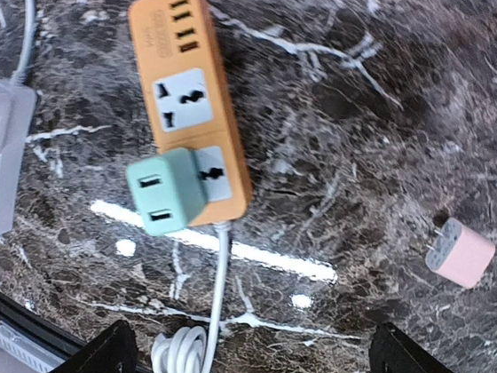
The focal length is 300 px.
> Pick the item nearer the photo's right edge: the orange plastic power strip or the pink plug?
the pink plug
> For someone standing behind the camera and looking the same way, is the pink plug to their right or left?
right
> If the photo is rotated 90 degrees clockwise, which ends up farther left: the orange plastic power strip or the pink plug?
the pink plug
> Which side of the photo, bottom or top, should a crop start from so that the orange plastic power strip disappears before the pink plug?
top
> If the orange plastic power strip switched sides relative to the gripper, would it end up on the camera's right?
yes
